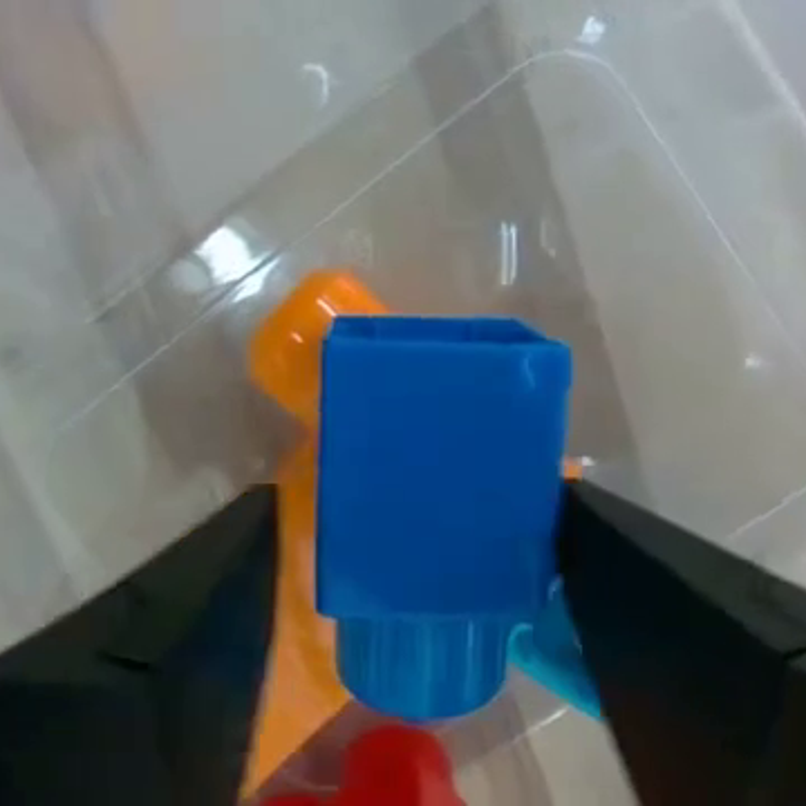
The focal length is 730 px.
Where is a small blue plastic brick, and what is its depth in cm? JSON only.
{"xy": [444, 388], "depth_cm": 9.1}
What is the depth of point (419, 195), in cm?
15.1
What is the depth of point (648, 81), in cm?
14.6
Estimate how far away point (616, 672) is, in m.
0.087
